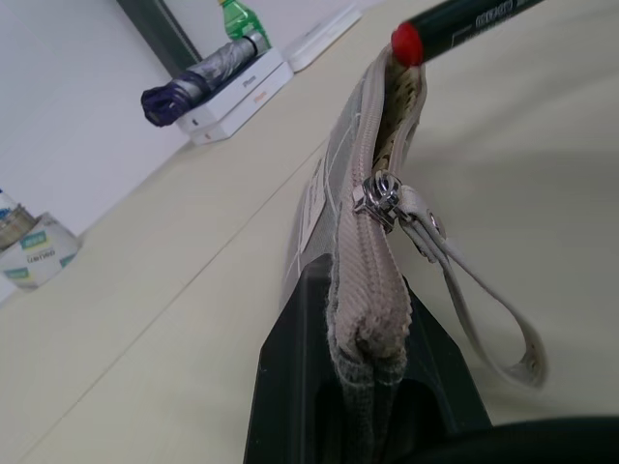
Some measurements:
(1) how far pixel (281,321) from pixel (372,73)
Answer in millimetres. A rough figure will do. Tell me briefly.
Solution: 98 millimeters or so.
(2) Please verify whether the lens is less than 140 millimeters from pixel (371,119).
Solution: Yes.
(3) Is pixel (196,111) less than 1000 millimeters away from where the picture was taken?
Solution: Yes.
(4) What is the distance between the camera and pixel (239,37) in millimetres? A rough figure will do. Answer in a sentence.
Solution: Its depth is about 609 millimeters.
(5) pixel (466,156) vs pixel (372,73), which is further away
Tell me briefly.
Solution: Farther: pixel (466,156)
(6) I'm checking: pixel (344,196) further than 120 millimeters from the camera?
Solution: No.
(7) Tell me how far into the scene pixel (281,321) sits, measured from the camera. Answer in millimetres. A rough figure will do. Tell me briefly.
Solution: Roughly 70 millimeters.
